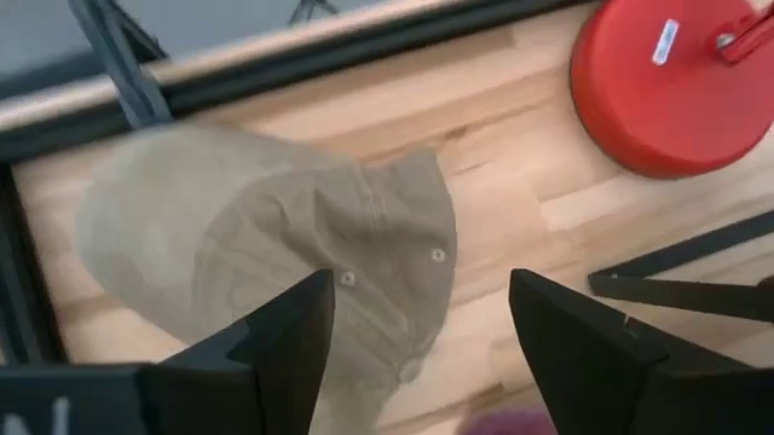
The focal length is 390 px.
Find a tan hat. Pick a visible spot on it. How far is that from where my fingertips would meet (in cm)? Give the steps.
Where the fingertips would meet: at (426, 289), depth ≈ 11.0 cm
Tan hat: at (224, 210), depth ≈ 20.2 cm
Ahead = object depth - fingertip depth = 20.2 - 11.0 = 9.2 cm
Right of the fingertips ≈ -9.6 cm
Down from the fingertips ≈ -2.4 cm
Straight-line distance = √(ahead² + right² + down²) = √(9.2² + (-9.6)² + (-2.4)²) = 13.5 cm
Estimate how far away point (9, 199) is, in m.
0.240
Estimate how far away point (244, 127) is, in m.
0.265
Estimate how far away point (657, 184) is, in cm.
29.1
